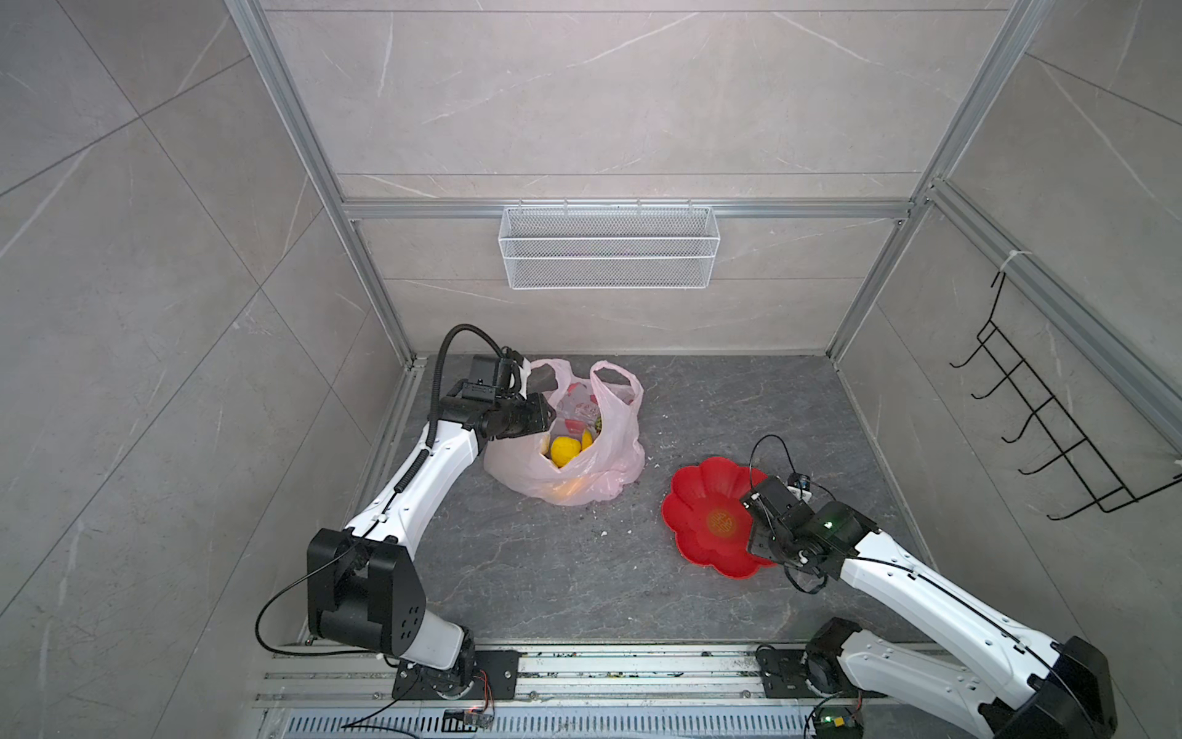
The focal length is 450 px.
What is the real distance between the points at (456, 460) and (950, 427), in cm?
92.3
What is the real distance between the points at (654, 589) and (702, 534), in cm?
14.8
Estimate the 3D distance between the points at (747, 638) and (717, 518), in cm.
22.2
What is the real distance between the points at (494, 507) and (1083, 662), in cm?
85.8
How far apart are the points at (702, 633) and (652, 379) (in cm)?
60.7
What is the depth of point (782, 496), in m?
0.62
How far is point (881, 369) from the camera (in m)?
1.09
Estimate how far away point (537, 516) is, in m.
0.94
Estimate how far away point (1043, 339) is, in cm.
70.1
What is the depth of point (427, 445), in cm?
52.8
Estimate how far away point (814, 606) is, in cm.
82.1
